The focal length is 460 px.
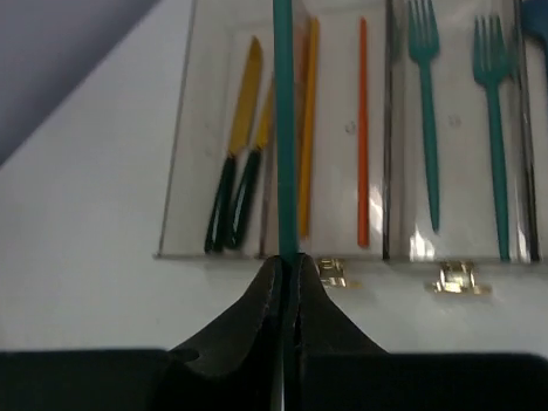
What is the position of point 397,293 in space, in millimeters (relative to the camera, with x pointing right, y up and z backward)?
(85, -60, -313)

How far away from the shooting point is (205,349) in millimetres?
76

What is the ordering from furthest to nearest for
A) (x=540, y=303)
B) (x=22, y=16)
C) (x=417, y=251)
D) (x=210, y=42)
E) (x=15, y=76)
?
(x=15, y=76) → (x=22, y=16) → (x=210, y=42) → (x=417, y=251) → (x=540, y=303)

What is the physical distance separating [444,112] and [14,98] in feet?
1.410

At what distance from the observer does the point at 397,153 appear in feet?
1.075

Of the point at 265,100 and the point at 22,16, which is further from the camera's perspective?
the point at 22,16

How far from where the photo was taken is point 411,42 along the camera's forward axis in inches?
13.70

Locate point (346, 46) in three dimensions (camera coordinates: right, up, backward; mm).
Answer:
(59, 131, -376)

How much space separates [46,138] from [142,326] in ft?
0.769

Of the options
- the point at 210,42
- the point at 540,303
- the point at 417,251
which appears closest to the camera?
the point at 540,303

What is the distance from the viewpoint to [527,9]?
313 mm

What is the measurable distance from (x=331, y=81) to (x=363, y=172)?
0.282ft

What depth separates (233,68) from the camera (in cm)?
41.6

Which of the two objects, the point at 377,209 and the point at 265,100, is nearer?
the point at 377,209

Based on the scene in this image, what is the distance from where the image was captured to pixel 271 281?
11.6 cm

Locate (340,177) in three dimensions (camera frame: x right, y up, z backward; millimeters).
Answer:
(51, 21, -350)

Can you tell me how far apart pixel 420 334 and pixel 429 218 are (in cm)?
7.9

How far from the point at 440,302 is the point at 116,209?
0.292 m

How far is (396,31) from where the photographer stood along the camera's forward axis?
329 mm

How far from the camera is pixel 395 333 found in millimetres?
306

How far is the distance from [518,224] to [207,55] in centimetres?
27.2

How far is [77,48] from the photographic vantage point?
495mm
